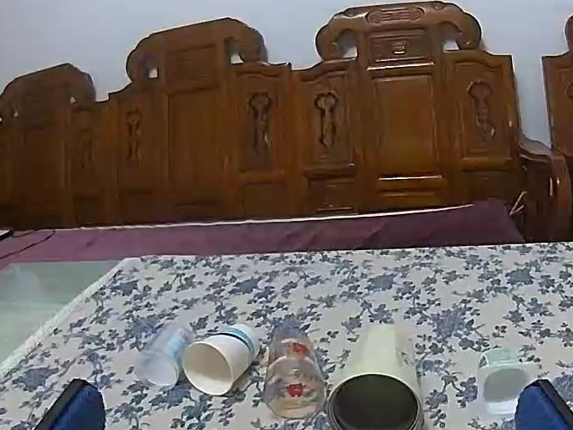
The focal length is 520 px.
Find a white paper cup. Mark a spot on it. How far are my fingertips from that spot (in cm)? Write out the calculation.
Where the fingertips would meet: at (314, 386), depth: about 12.9 cm
White paper cup: at (212, 361), depth: about 58.9 cm
Ahead = object depth - fingertip depth = 58.9 - 12.9 = 46.0 cm
Right of the fingertips: about -11.5 cm
Down from the fingertips: about 10.1 cm
Distance = sqrt(ahead^2 + right^2 + down^2) = sqrt(46.0^2 + (-11.5)^2 + 10.1^2) = 48.5 cm
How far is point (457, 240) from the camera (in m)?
1.276
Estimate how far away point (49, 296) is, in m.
0.938
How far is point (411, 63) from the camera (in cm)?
153.2
